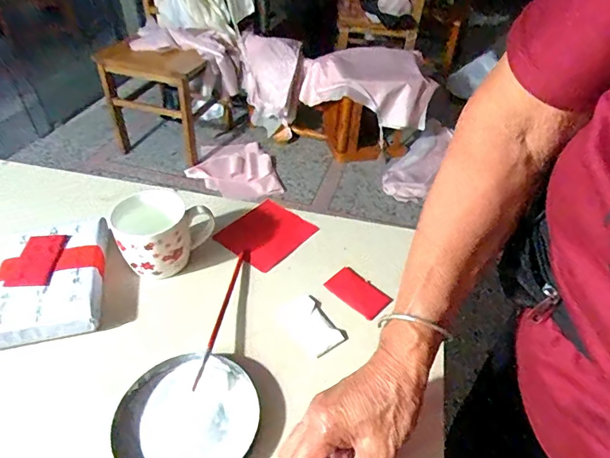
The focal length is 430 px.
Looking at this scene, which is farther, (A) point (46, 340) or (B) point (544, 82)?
(A) point (46, 340)

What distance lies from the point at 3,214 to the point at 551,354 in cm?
75.6

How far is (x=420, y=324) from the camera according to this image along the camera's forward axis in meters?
0.326

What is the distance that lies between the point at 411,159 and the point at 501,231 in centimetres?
153.9

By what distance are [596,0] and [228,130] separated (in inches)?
74.16

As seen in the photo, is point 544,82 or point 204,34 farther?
point 204,34

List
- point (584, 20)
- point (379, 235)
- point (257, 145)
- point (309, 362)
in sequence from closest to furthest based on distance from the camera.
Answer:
point (584, 20) → point (309, 362) → point (379, 235) → point (257, 145)

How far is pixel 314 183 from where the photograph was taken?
1773 mm

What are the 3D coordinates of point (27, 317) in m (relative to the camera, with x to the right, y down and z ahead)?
(-0.282, 0.090, 0.454)

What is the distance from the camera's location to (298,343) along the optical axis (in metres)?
0.472

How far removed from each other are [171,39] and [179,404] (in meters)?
1.608

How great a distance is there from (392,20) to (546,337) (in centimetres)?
212.6

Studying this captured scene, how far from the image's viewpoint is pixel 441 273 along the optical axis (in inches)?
13.01

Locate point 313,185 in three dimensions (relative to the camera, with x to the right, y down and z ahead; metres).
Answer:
(0.037, -0.178, 1.766)

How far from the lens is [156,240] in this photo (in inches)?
19.17

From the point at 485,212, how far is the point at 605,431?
0.162m

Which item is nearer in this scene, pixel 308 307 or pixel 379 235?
pixel 308 307

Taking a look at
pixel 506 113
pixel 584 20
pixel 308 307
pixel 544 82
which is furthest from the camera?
pixel 308 307

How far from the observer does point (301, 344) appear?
47.1cm

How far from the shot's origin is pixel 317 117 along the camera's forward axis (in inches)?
78.70

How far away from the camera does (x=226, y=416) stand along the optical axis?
41.3cm

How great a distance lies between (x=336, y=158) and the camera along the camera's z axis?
1.850m

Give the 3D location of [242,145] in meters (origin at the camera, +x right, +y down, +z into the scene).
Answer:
(-0.274, -0.369, 1.925)
